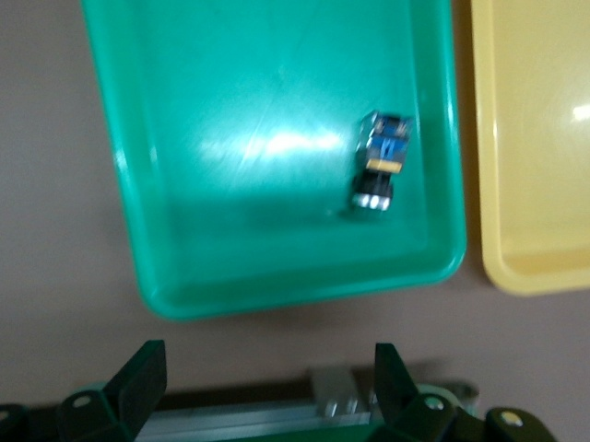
### Along the direction of approach, how far does the yellow tray at 531,43 lie ahead of the tips?
around 13.6 cm

### Tell me whether the yellow tray at 531,43 is left or right of the end effector.
right

### Tell me how much farther the gripper must advance to line up with the green tray at 238,100.
around 12.8 cm

### Sideways adjustment for the green tray at 238,100?
left 3.4 cm

### how far is the yellow tray at 531,43 off the gripper line vertically in the hand cam
up 18.7 cm

